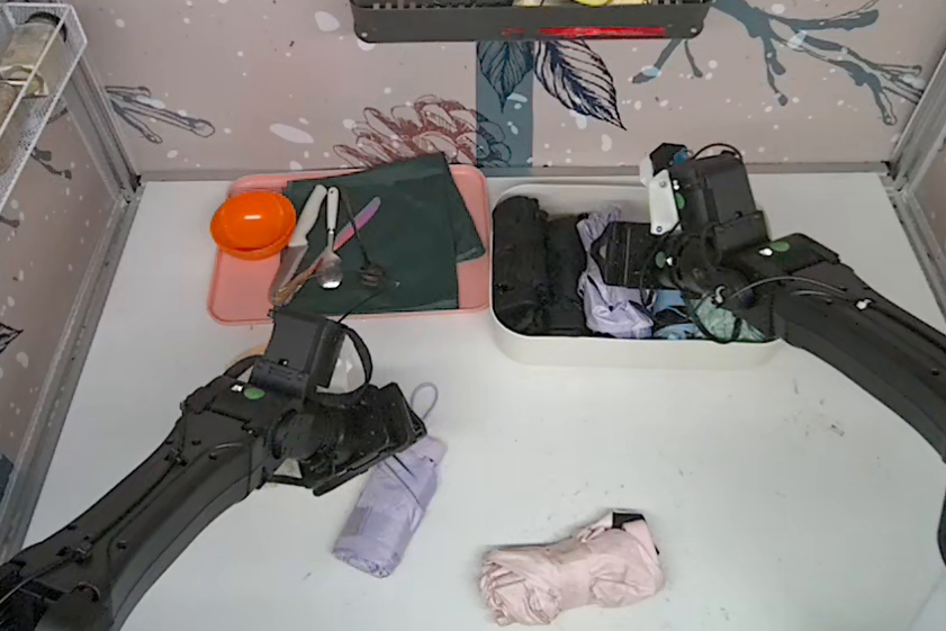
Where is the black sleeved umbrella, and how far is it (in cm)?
(519, 223), 104.0 cm
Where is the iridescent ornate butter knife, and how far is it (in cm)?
(298, 284), 110.0 cm
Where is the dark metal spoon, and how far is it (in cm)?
(370, 273), 109.4 cm
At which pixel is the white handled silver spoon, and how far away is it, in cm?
(330, 269), 111.8 cm
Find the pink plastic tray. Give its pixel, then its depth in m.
(268, 181), 1.221 m
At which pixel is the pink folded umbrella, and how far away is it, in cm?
(616, 559), 81.4 cm
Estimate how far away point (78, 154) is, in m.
1.166
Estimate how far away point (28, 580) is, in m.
0.442
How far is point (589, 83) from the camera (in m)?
1.195
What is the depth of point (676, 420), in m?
0.974
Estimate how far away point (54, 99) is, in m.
0.882
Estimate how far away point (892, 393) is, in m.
0.552
